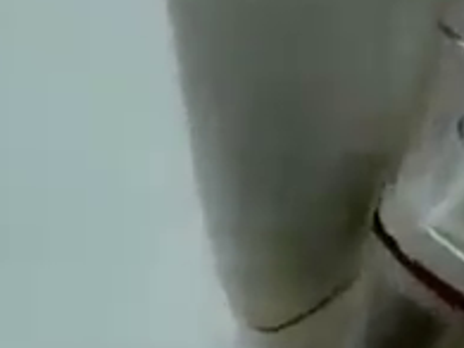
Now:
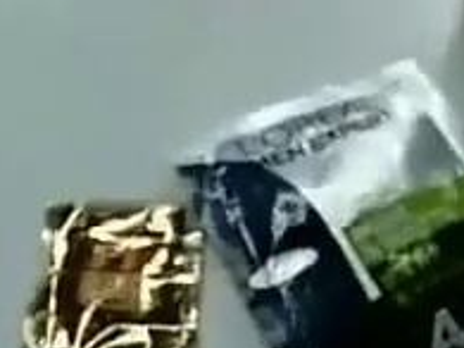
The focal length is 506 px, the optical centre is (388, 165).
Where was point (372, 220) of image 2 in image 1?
out of view
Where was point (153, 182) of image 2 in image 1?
out of view
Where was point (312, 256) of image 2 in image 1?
out of view
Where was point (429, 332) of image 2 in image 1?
out of view
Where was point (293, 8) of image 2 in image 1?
[35, 235]
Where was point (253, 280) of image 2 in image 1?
out of view
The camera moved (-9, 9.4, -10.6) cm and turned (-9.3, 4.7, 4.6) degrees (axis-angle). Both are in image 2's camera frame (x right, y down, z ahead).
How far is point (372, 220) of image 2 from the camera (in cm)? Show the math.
Same point in image 1: out of view, so can't triangulate
Estimated depth ≈ 18.5 cm
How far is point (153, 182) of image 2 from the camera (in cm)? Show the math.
Same point in image 1: out of view, so can't triangulate
Estimated depth ≈ 17.8 cm
